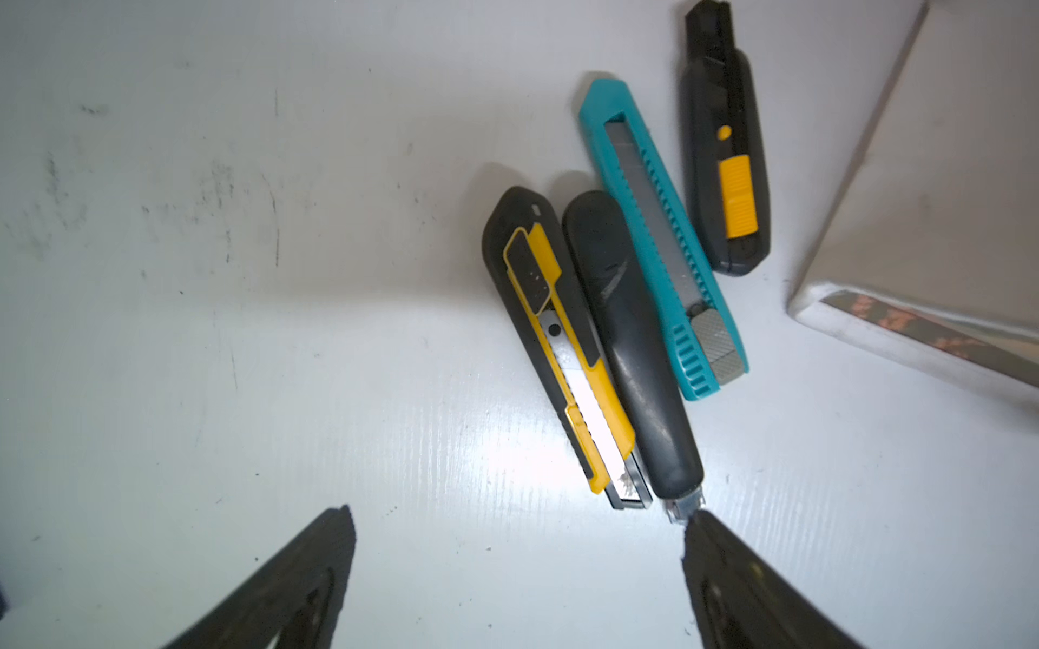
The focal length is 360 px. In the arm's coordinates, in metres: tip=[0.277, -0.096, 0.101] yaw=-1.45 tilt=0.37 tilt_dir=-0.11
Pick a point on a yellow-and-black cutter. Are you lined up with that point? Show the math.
Yellow-and-black cutter: at (528, 262)
Where the gripper would land: (502, 411)
Error right in the picture ~ 0.011 m
Error up in the picture ~ 0.067 m
Picture right, in the arm's axes = (cos(yaw), sin(yaw)) = (cos(-1.45), sin(-1.45)) = (0.121, -0.993)
Picture up, in the arm's axes = (-sin(yaw), cos(yaw)) = (0.993, 0.121)
Move = error right * picture right + error up * picture up = 0.011 * (0.121, -0.993) + 0.067 * (0.993, 0.121) = (0.068, -0.003) m
Target = tip + move = (0.277, -0.096) + (0.068, -0.003) = (0.345, -0.099) m
Length of the move = sqrt(0.068**2 + (-0.003)**2) = 0.068 m
Lined up (within 0.02 m)? 0.068 >= 0.02, so no
